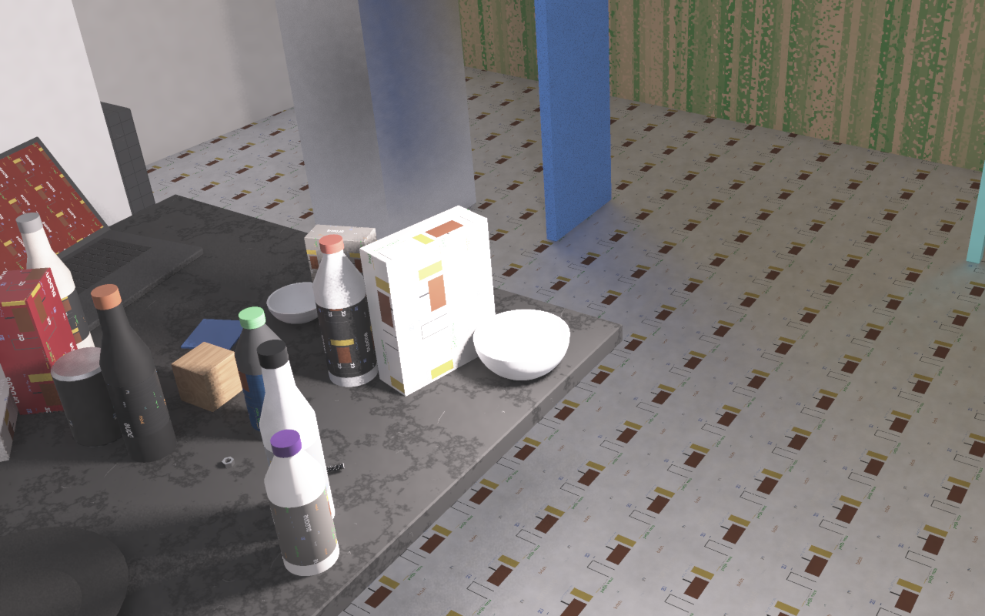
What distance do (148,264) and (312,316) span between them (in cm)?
38.0

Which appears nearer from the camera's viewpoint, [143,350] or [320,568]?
[320,568]

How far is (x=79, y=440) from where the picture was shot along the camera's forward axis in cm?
131.2

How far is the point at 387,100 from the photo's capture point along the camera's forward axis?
2.98m

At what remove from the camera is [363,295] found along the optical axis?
1345mm

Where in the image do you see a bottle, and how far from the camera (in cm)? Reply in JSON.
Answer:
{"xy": [300, 507], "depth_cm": 104.6}

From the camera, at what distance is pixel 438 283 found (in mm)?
1329

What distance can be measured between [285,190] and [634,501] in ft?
6.65

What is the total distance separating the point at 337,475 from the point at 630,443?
3.959 ft

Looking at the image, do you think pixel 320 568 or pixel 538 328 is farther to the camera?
pixel 538 328

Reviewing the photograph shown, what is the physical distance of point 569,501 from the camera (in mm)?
2175

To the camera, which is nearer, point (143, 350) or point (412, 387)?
point (143, 350)

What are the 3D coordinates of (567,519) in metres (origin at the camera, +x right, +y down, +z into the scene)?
(0.156, 0.438, 2.130)

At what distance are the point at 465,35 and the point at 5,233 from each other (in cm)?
324.5

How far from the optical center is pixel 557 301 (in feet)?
9.47

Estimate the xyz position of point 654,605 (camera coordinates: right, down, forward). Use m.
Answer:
(0.302, 0.554, 1.915)

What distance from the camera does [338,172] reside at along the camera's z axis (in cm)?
315.0

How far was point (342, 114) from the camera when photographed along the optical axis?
302.0cm
